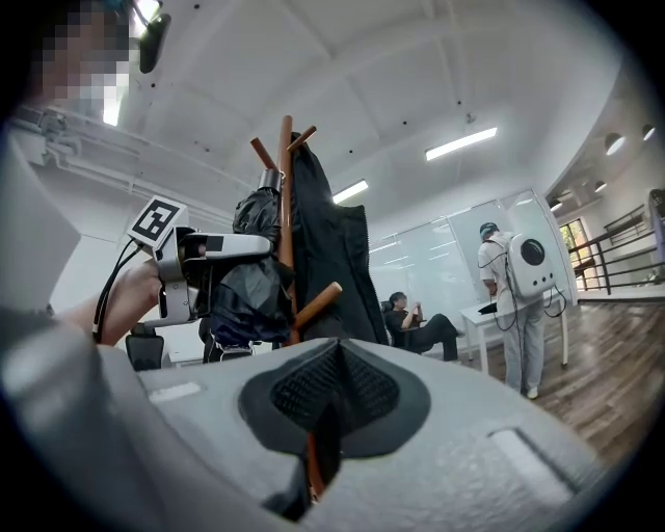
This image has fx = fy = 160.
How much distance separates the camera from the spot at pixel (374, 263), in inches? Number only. 133.8
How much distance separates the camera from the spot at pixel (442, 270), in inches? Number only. 102.7
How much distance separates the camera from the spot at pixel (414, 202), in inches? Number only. 120.7
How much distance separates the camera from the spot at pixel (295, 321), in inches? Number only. 9.2
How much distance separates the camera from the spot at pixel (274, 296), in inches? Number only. 6.5
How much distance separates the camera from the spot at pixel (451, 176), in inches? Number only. 103.3
